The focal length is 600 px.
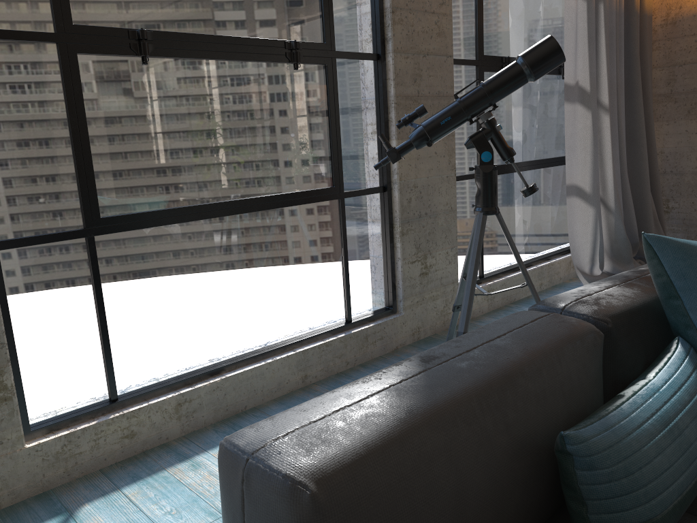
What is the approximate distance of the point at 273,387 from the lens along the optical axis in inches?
101

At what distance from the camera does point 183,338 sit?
7.65 ft

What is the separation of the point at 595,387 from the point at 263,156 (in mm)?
1708

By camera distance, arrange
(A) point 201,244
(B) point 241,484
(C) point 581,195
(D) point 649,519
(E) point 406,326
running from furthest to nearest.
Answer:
(C) point 581,195, (E) point 406,326, (A) point 201,244, (D) point 649,519, (B) point 241,484

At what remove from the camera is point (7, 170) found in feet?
6.10

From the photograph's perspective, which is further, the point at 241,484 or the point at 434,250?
the point at 434,250

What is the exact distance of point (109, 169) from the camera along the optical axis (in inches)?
81.5

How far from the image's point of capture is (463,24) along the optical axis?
3.27 meters

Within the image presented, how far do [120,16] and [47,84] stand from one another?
35 centimetres

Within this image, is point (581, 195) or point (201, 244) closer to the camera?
point (201, 244)

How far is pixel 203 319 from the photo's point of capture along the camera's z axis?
93.7 inches

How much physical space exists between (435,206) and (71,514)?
213cm

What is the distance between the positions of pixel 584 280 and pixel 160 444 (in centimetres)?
289

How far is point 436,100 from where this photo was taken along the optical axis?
3.08m

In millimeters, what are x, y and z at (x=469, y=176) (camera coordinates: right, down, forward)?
(692, -487, 3438)

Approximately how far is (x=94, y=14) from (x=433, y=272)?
198 centimetres

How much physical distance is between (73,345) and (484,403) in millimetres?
1600

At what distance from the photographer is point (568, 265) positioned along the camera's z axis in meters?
4.22

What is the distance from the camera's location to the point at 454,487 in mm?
854

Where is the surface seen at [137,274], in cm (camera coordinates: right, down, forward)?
(-76, 5, 218)

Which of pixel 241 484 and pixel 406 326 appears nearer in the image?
pixel 241 484

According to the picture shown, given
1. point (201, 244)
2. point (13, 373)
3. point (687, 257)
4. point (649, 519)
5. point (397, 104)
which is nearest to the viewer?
point (649, 519)

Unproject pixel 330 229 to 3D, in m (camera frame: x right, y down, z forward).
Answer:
(-0.08, -0.15, 2.78)
